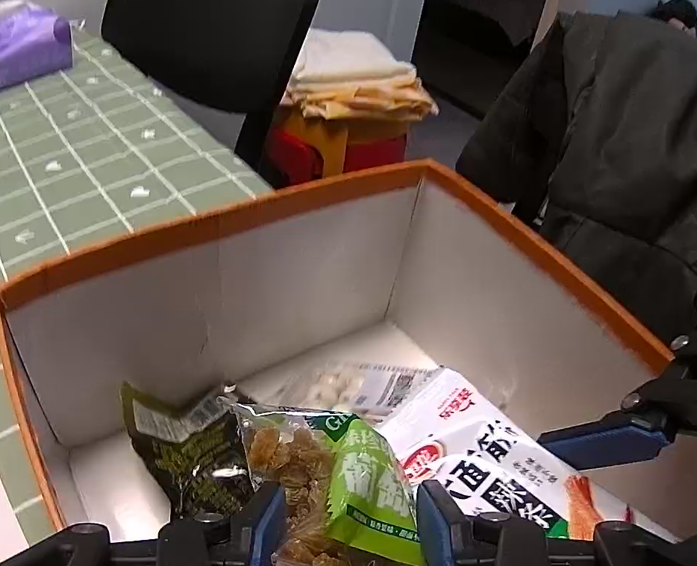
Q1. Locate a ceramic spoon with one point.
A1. Not in this picture

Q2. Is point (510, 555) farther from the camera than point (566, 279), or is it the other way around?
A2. Point (566, 279)

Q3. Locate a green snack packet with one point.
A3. (356, 482)

